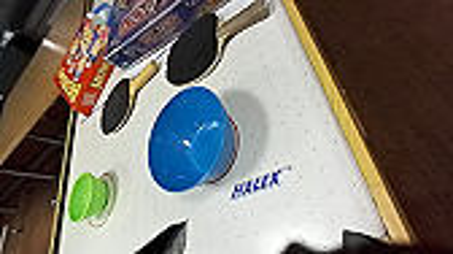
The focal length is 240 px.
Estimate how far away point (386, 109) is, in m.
0.919
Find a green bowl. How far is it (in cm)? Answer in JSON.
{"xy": [87, 195], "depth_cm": 54.3}
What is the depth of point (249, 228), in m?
0.313
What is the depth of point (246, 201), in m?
0.326
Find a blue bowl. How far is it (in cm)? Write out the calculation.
Position in the image: (190, 139)
Opposite edges: (170, 103), (207, 178)
Size in the image = sqrt((207 - 170)^2 + (178 - 103)^2) = 84 px
Physical size: about 13.5 cm
Depth = focal length * physical size / size in the image = 240 * 13.5 / 84 = 38.6 cm
